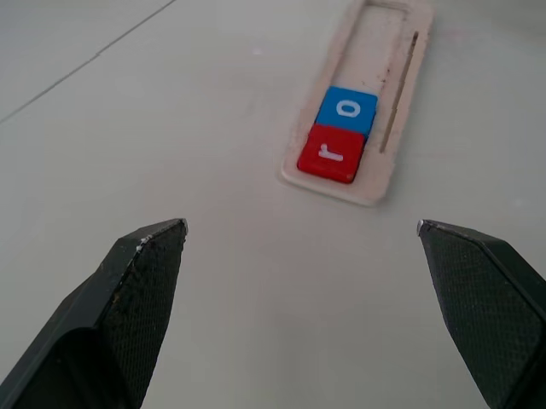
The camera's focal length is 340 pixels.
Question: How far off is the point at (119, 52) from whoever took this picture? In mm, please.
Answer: 236mm

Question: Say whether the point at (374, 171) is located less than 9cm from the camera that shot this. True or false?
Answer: False

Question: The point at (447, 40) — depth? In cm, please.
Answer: 22.4cm

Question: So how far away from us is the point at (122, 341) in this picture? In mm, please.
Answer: 61mm

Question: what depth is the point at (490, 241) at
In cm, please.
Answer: 7.4cm

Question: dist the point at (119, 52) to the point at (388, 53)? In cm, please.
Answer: 18.6cm

